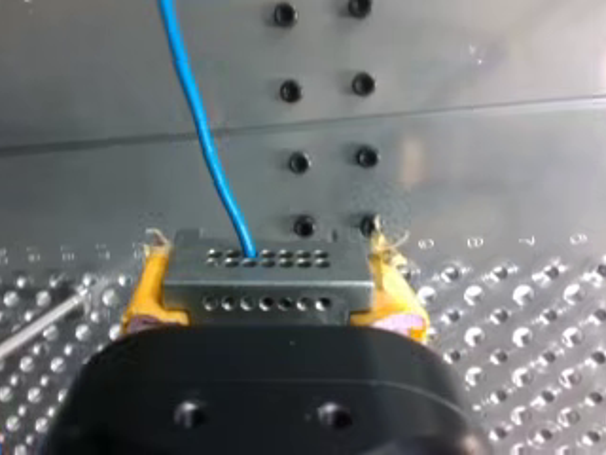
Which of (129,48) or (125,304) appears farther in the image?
(125,304)

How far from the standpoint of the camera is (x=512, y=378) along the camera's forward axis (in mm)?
266

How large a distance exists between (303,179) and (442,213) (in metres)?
0.062

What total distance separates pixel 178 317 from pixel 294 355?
4.1 cm

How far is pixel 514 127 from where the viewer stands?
234 millimetres

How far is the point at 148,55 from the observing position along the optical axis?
0.821 feet

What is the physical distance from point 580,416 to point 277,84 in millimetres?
201

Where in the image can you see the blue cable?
(209, 143)

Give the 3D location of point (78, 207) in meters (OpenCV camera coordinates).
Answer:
(-0.113, -0.010, 0.280)

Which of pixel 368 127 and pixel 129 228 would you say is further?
pixel 129 228

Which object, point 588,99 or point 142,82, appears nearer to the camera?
point 588,99

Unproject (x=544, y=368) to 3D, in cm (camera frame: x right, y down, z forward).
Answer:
(10.7, 6.3, 26.2)

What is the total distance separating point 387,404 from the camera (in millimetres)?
74

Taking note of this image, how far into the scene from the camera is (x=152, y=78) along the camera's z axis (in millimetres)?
253

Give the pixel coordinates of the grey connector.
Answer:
(262, 285)

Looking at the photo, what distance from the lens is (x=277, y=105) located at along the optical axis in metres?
0.247

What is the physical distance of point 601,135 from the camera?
229 mm

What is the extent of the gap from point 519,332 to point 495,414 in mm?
44

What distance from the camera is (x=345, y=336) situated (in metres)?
0.086
